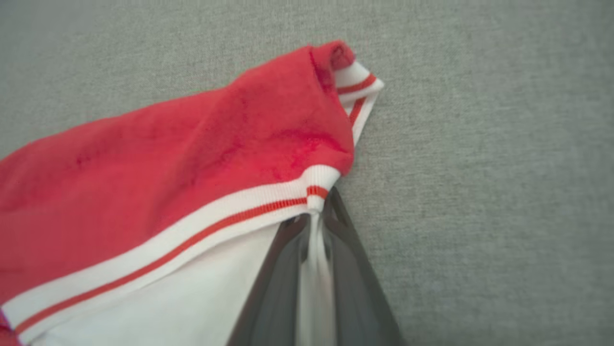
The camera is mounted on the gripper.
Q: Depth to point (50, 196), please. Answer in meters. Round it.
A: 0.13 m
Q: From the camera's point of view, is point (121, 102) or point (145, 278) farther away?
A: point (121, 102)
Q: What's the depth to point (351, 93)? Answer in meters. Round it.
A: 0.10 m
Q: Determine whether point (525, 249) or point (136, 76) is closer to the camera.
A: point (525, 249)
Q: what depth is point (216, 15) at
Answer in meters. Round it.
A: 0.14 m
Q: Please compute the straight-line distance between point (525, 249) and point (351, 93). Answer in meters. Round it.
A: 0.09 m
